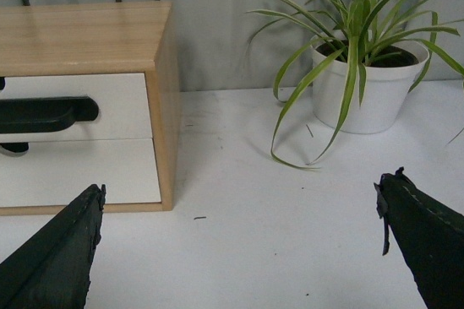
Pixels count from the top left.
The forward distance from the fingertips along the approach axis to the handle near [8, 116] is 21.1 cm.
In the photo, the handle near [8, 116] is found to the left of the gripper.
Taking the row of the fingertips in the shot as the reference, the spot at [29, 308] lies below it.
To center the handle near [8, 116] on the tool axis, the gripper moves 20.0 cm left and 10.3 cm down.
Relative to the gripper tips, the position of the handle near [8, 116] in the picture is higher.
